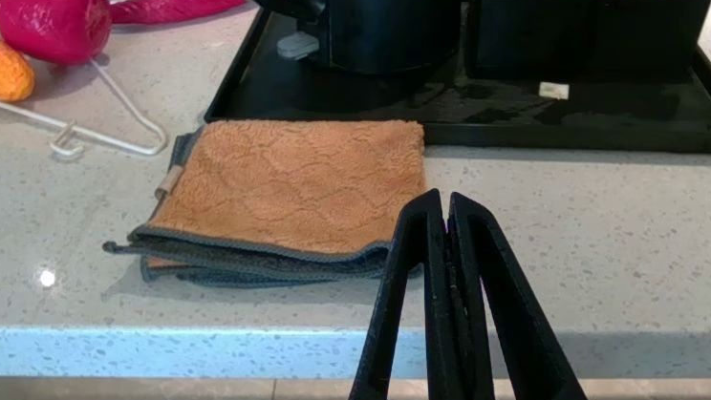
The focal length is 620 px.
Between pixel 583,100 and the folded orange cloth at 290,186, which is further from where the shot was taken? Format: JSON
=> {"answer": "pixel 583,100"}
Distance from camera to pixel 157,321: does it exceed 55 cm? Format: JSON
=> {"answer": false}
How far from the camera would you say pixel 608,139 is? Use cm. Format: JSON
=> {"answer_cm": 40.2}
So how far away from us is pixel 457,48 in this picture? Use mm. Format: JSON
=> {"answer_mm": 516}
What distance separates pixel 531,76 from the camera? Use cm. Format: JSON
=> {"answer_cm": 48.3}
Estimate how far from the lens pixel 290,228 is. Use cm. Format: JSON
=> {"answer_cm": 32.0}
